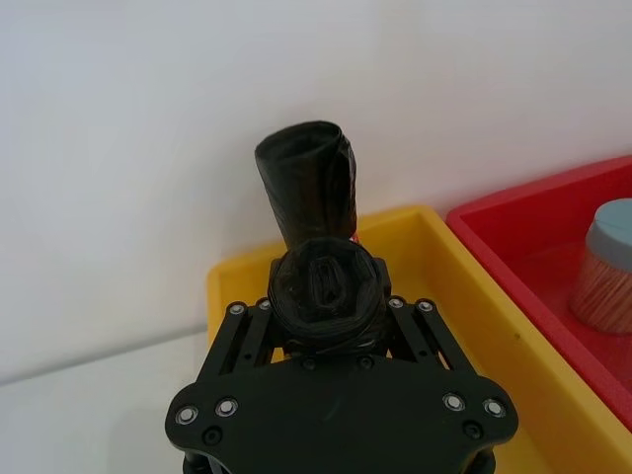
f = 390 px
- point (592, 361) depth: 19 cm
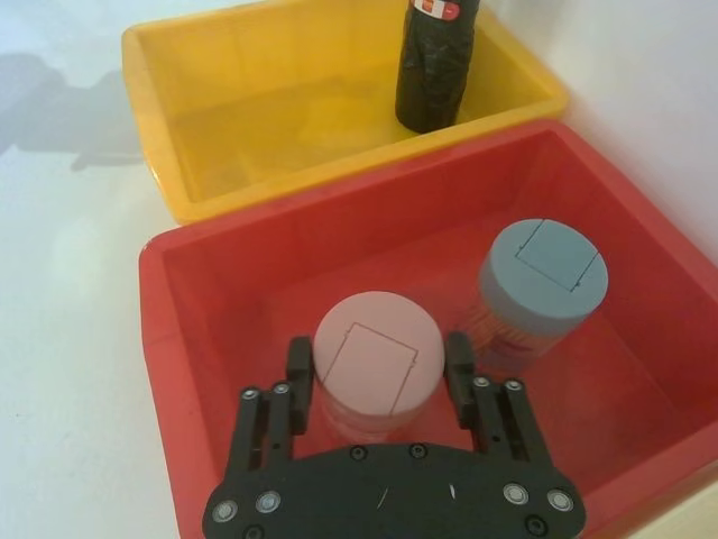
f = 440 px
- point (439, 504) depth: 10 cm
